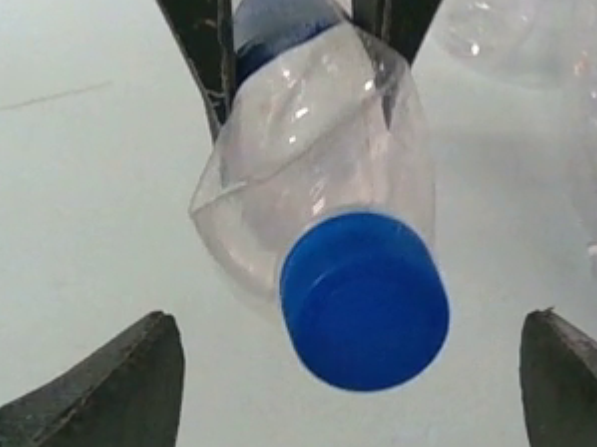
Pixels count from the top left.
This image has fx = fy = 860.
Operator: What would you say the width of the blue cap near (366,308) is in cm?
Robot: 2.8
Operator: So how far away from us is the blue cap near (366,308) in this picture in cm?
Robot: 15.0
